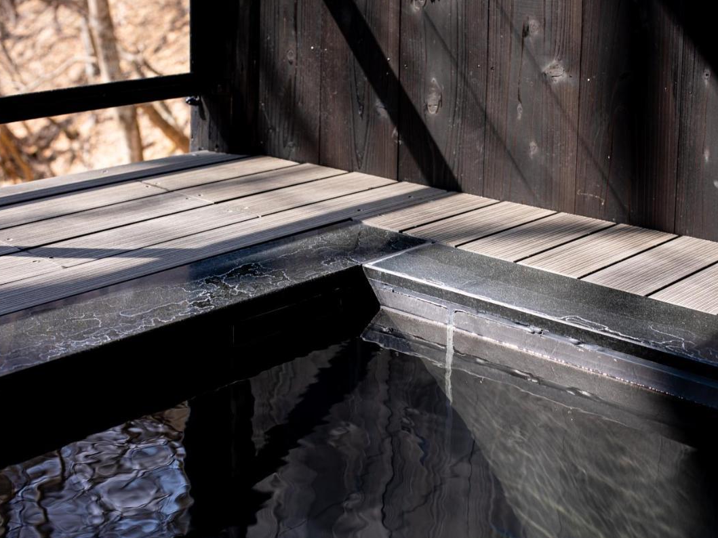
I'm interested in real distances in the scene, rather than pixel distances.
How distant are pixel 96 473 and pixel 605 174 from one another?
156 centimetres

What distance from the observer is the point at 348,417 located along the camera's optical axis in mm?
2132

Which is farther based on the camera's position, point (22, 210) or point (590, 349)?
point (22, 210)

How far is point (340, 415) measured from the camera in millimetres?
2134

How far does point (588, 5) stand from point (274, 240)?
105 cm

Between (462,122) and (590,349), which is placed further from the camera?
(462,122)

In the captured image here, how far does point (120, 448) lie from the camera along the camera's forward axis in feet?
6.27

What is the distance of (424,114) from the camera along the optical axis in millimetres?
2903

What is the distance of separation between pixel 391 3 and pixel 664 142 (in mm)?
961

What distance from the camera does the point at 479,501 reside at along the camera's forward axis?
74.9 inches

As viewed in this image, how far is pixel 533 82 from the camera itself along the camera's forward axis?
2.64 metres

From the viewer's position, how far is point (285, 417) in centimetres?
211

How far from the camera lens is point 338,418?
6.96 feet

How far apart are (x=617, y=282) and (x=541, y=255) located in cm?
24

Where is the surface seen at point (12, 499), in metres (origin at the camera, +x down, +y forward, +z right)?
(0.43, 1.75, -0.65)

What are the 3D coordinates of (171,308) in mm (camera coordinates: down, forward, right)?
(86, 2013, -406)

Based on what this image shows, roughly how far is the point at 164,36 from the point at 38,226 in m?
5.38

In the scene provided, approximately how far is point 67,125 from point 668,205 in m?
5.92

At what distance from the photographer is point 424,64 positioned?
2860 millimetres

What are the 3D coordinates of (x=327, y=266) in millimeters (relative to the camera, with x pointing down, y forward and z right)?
(-6, 2295, -79)

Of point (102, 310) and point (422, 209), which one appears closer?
point (102, 310)
